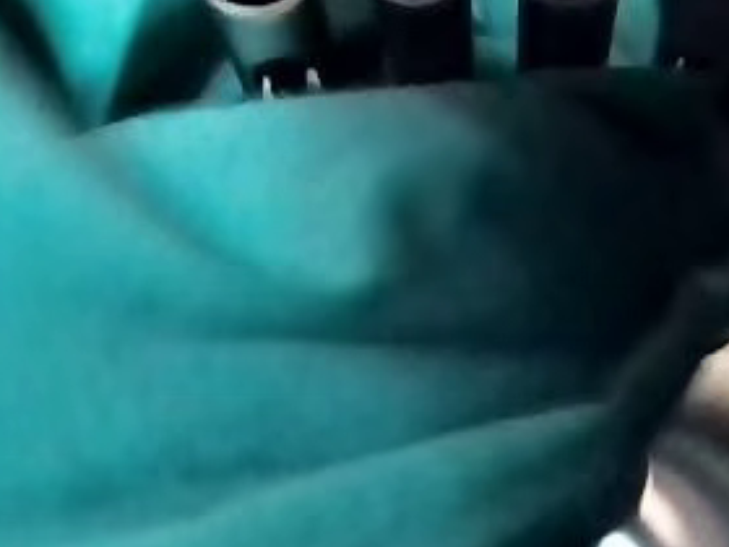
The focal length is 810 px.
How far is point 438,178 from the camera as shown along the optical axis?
9.0cm

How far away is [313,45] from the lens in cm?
9.5

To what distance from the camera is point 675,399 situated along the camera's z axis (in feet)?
0.313

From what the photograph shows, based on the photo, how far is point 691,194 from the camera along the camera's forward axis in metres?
0.096

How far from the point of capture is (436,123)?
0.301 feet

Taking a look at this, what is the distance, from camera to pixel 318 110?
91mm

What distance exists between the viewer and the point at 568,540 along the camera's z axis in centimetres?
9.1

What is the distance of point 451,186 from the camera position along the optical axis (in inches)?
3.54

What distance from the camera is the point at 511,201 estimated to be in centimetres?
9.1
